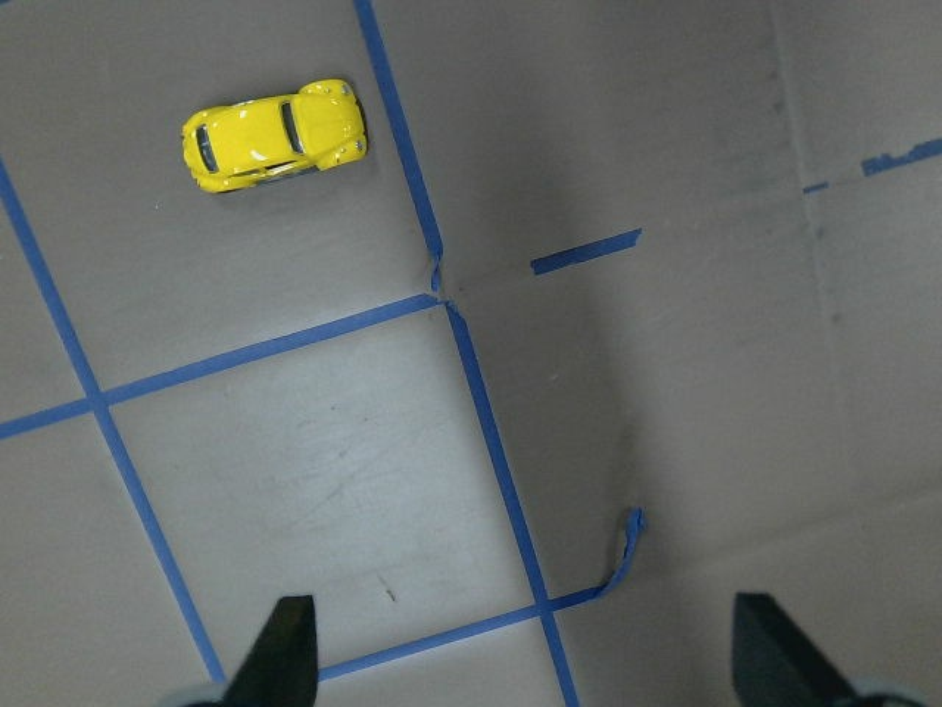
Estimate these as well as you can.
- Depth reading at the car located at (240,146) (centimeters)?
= 38.7
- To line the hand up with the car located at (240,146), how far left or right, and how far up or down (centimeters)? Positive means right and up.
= (-14.6, +15.2)
